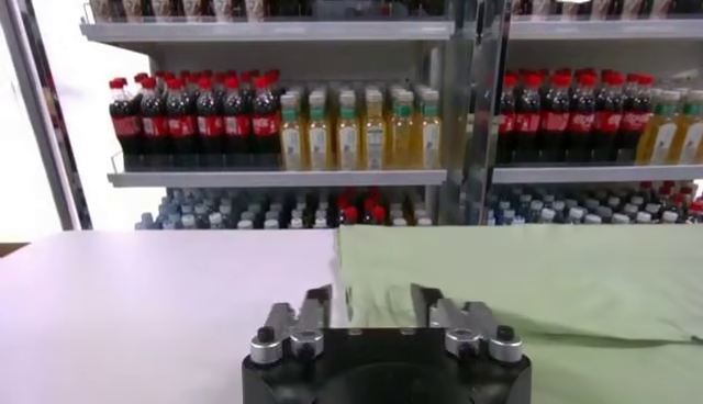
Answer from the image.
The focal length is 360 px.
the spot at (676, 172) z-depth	95.8 cm.
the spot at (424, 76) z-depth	120.0 cm.
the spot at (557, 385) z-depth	22.4 cm.
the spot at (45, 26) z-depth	140.9 cm.
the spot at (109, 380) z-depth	23.3 cm.
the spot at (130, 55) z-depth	139.2 cm.
